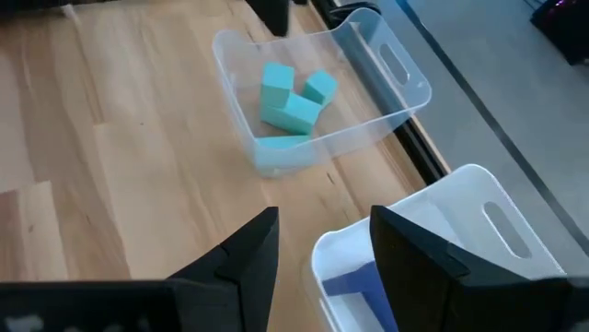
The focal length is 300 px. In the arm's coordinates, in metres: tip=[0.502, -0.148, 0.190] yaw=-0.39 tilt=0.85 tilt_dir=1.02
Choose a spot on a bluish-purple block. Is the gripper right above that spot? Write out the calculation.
Bluish-purple block: at (362, 282)
Spot straight below the gripper: (274, 280)
Offset right in the picture ≈ 0.082 m
Offset up in the picture ≈ -0.001 m
Picture right, in the arm's axes = (cos(yaw), sin(yaw)) = (cos(-0.39), sin(-0.39)) = (0.925, -0.380)
Picture up, in the arm's axes = (-sin(yaw), cos(yaw)) = (0.380, 0.925)
Move = offset right * picture right + offset up * picture up = 0.082 * (0.925, -0.380) + (-0.001) * (0.380, 0.925) = (0.075, -0.032) m
Goal = tip + move = (0.502, -0.148) + (0.075, -0.032) = (0.577, -0.180) m
Length of the move = sqrt(0.075^2 + (-0.032)^2) = 0.082 m
Lined up (within 0.02 m)? 0.082 >= 0.02, so no
